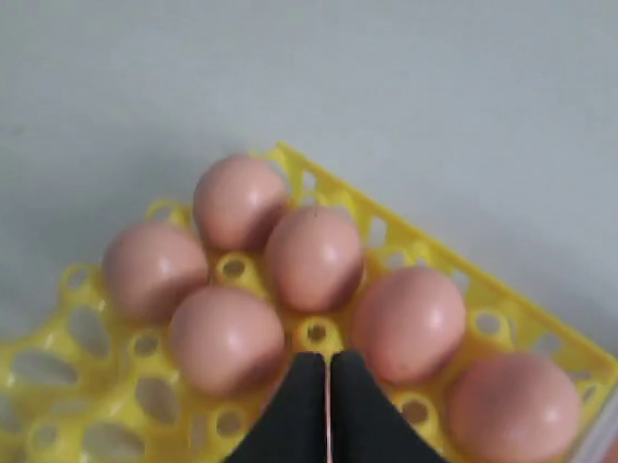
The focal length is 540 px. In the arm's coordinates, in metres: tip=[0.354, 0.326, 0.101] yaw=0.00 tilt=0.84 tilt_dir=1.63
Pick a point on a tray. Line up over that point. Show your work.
Tray: pixel (37, 438)
Spot straight below the gripper: (335, 458)
Error right in the picture ≈ -0.106 m
Error up in the picture ≈ 0.002 m
Picture right, in the arm's axes = (cos(yaw), sin(yaw)) = (cos(0.00), sin(0.00)) = (1.000, 0.000)
Picture up, in the arm's axes = (-sin(yaw), cos(yaw)) = (0.000, 1.000)
Move = error right × picture right + error up × picture up = -0.106 × (1.000, 0.000) + 0.002 × (0.000, 1.000) = (-0.106, 0.002) m
New position = tip + move = (0.354, 0.326) + (-0.106, 0.002) = (0.248, 0.328) m
Distance to move = √((-0.106)² + 0.002²) = 0.106 m
Lined up already (within 0.02 m)? 0.106 ≥ 0.02, so no
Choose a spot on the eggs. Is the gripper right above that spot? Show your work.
Eggs: pixel (227, 339)
Spot straight below the gripper: (335, 458)
Error right in the picture ≈ -0.035 m
Error up in the picture ≈ 0.030 m
Picture right, in the arm's axes = (cos(yaw), sin(yaw)) = (cos(0.00), sin(0.00)) = (1.000, 0.000)
Picture up, in the arm's axes = (-sin(yaw), cos(yaw)) = (0.000, 1.000)
Move = error right × picture right + error up × picture up = -0.035 × (1.000, 0.000) + 0.030 × (0.000, 1.000) = (-0.035, 0.030) m
New position = tip + move = (0.354, 0.326) + (-0.035, 0.030) = (0.319, 0.356) m
Distance to move = √((-0.035)² + 0.030²) = 0.046 m
Lined up (within 0.02 m)? 0.046 ≥ 0.02, so no
